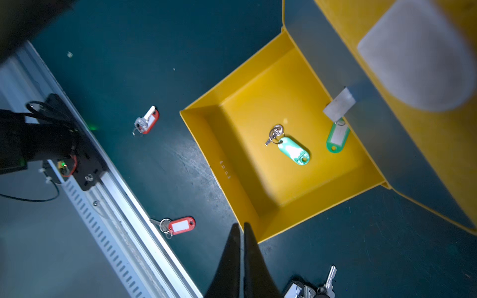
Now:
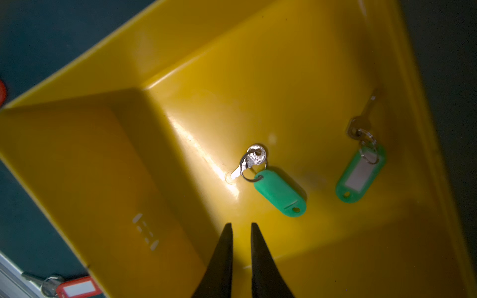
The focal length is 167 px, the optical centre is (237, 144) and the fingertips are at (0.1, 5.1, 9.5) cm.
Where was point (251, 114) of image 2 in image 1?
[273, 110]
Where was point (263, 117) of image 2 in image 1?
[279, 110]
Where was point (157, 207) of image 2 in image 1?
[227, 163]
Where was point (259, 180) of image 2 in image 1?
[281, 143]
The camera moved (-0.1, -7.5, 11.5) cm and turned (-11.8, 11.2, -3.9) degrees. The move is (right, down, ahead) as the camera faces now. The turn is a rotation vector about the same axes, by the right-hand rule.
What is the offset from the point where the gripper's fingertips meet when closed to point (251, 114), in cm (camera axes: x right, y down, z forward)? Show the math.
In image 1: (273, 110)
Lens distortion: small, but non-square pixels can throw off triangulation
Depth by eye ≈ 12.8 cm
Right of the camera ≈ 1.1 cm
Down from the camera ≈ -2.1 cm
Offset = (right, down, depth) - fingertips = (1.1, -2.1, 12.8) - (0.1, 5.1, 9.5) = (1.0, -7.2, 3.3) cm
Would closing now pinch that exact spot? no
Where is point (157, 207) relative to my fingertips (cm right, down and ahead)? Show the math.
In image 1: (227, 163)
Lens distortion: small
With the camera's turn undone = (227, 163) rotated by (11.8, -11.2, 3.9) degrees = (193, 127)
Disparity in y = 127 - 207 = -80 px
Pixels from centre = 127 - 144 = -17 px
Depth = (focal length * move down - pixels from centre * move ahead) / disparity = (167 * (-7.5) - (-17) * 11.5) / (-80) = (-1252.5 - (-195.5)) / (-80) = -1057 / (-80) = 13.2 cm
Right of the camera ≈ -6.3 cm
Down from the camera ≈ 4.6 cm
Offset = (right, down, depth) - fingertips = (-6.3, 4.6, 13.2) - (0.1, 5.1, 9.5) = (-6.4, -0.5, 3.7) cm
Would closing now pinch that exact spot? no
